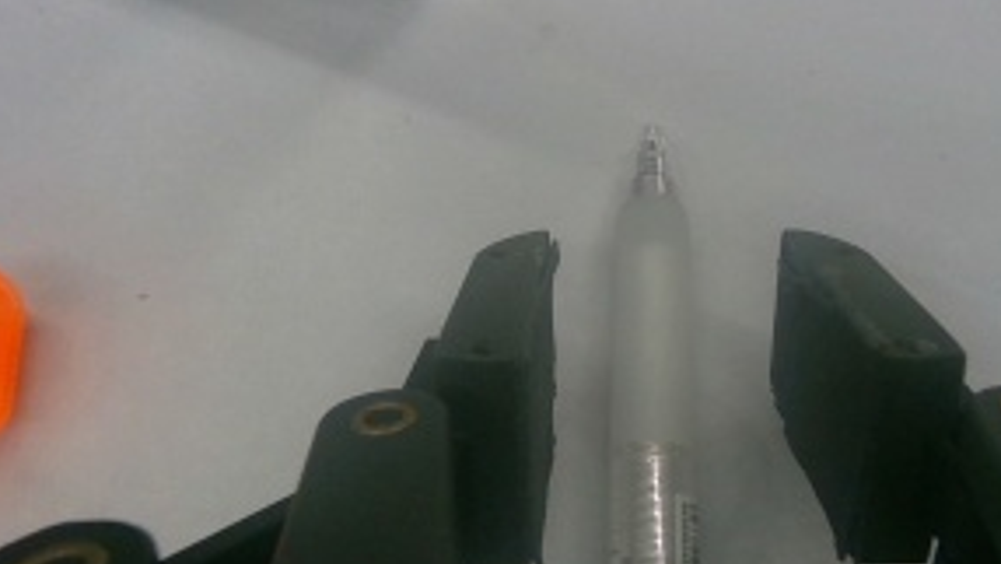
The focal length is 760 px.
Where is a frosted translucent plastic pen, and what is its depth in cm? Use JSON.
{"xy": [656, 520], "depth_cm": 10.3}
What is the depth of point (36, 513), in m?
0.10
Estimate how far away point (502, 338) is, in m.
0.08
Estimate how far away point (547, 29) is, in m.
0.14
